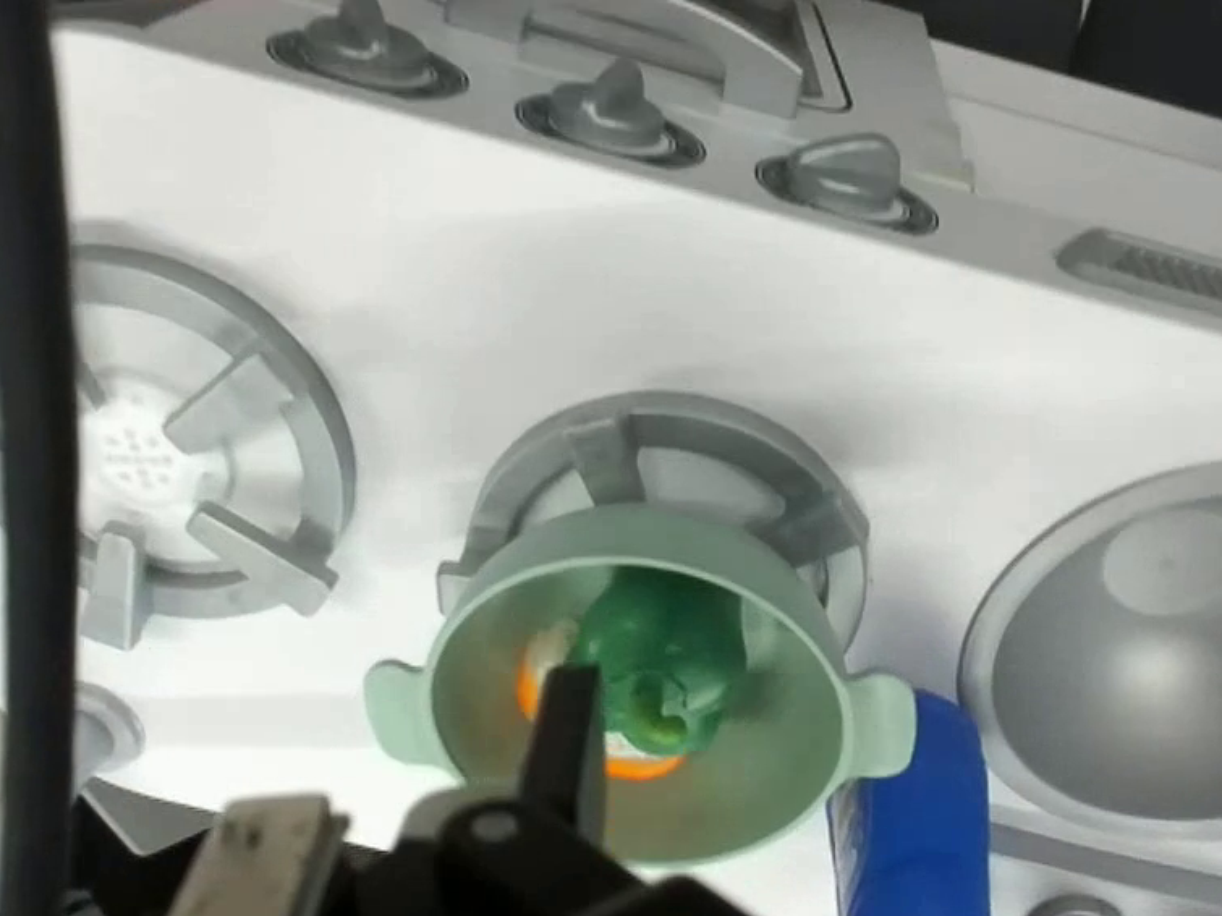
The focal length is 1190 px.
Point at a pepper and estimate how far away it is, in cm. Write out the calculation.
Position in the image: (669, 646)
Edges: (578, 629), (736, 692)
Apparent span = sqrt((736 - 578)^2 + (692 - 629)^2) = 170 px
True span: about 4.4 cm
Depth = focal length * true span / apparent span = 1190 * 4.4 / 170 = 30.8 cm
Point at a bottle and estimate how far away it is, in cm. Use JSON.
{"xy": [912, 860], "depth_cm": 36.5}
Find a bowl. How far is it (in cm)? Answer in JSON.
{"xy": [793, 727], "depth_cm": 36.2}
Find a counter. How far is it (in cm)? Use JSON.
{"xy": [379, 195], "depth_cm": 32.9}
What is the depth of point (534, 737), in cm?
13.5
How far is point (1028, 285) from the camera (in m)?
0.326
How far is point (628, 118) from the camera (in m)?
0.342
